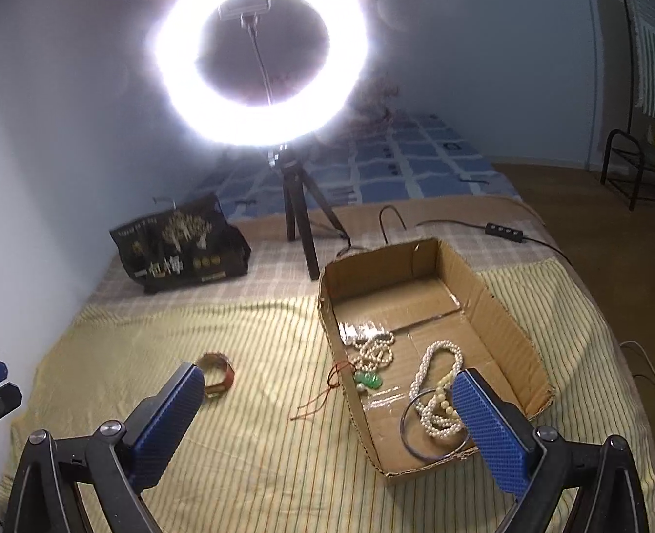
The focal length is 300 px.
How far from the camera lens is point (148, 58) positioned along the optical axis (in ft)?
2.29

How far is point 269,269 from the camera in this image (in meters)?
0.50

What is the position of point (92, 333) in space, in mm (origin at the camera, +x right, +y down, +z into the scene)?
(-453, 124, 439)

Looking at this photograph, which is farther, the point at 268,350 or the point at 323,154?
the point at 323,154

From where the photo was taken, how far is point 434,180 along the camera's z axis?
0.71 metres

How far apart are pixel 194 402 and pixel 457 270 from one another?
337 millimetres

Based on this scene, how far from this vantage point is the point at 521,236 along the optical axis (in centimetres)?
43.3

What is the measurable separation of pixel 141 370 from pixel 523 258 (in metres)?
0.61

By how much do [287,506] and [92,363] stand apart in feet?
1.34

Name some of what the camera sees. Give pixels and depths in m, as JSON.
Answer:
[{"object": "green pendant", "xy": [369, 381], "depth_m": 0.301}]

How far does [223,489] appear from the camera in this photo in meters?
0.23

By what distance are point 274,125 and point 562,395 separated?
0.48 meters

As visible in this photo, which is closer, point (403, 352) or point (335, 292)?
point (403, 352)

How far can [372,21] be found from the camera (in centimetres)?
115.0

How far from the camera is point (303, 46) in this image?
0.30 m

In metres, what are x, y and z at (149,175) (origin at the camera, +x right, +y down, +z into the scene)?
(-0.553, -0.288, 0.787)

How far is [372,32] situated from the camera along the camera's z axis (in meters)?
1.20

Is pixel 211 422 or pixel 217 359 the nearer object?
pixel 211 422
